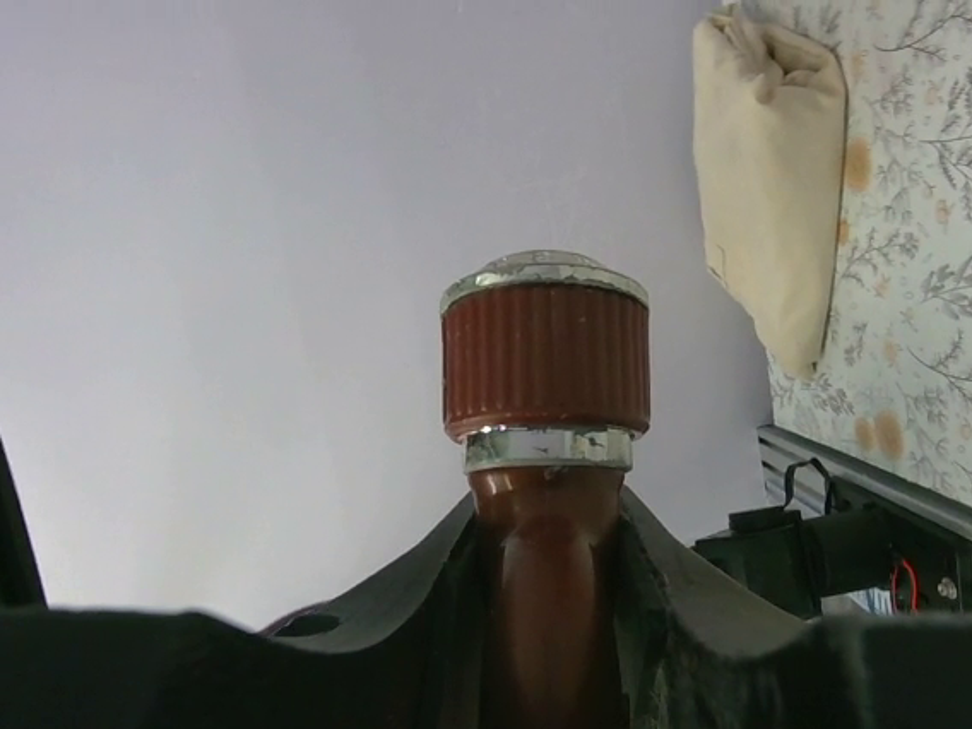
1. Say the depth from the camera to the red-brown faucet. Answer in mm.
Its depth is about 113 mm.
